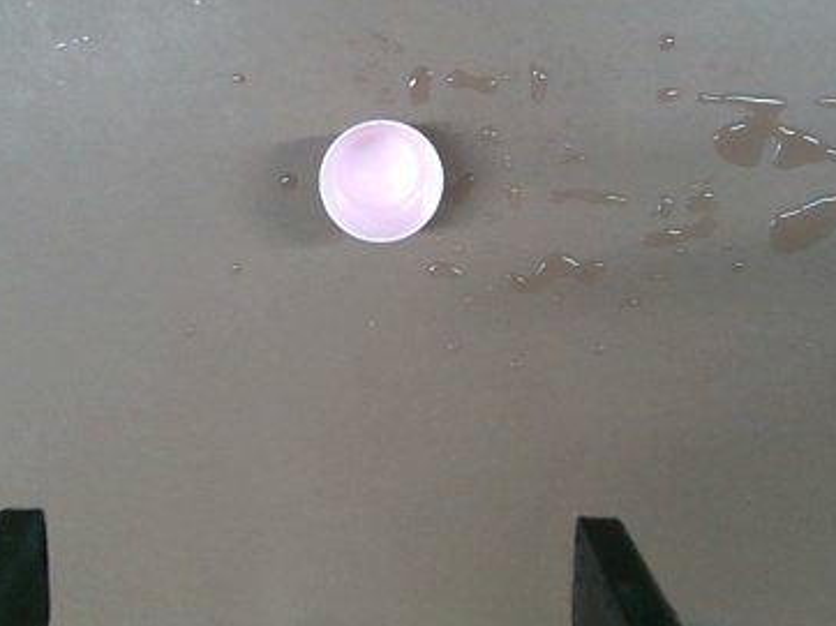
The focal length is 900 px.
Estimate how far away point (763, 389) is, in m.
0.672
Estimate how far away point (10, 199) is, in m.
0.644
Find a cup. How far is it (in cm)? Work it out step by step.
Pixel: (379, 179)
Opposite edges: (319, 181), (442, 181)
Apparent size = 442 - 319 = 123 px
Real size ≈ 8.0 cm
Depth = focal length · real size / apparent size = 900 · 8.0 / 123 = 58.5 cm
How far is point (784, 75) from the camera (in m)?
0.631
